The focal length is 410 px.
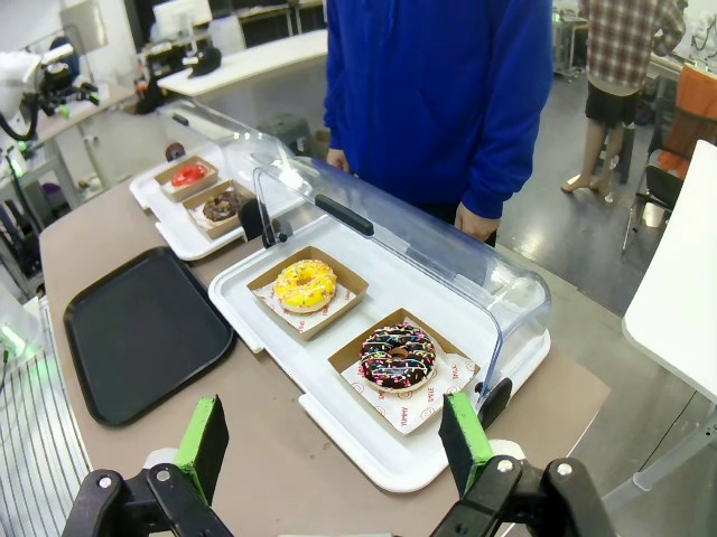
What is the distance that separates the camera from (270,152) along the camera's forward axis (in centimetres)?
59.0

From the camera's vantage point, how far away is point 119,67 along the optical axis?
2984mm

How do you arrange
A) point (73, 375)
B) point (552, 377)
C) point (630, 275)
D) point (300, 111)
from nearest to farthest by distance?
point (552, 377) → point (73, 375) → point (630, 275) → point (300, 111)

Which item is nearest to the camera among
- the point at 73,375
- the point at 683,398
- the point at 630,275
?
the point at 73,375

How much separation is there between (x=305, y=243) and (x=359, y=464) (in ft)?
1.36

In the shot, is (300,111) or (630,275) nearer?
(630,275)

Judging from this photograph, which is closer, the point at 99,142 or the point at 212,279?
the point at 212,279

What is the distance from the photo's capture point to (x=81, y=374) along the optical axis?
530 millimetres

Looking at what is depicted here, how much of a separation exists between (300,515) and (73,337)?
518 mm

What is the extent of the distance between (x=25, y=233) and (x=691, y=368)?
2986 mm

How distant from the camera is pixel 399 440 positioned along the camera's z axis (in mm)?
439

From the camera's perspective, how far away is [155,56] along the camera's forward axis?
2654 mm

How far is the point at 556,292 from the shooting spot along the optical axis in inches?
64.67

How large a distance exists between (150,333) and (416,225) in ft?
1.48

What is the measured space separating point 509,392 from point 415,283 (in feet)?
0.82

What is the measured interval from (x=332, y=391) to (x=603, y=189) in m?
2.40

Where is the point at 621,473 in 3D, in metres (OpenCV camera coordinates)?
(0.870, 0.654, 1.028)

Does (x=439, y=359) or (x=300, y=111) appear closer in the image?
(x=439, y=359)

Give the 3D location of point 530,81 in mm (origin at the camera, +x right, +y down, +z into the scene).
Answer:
(263, -300, 532)

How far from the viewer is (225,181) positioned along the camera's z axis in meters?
0.88

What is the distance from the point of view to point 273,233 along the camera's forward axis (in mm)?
653

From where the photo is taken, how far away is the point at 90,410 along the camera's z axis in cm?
47.7

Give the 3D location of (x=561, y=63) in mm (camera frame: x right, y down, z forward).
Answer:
(2326, -2453, 3777)
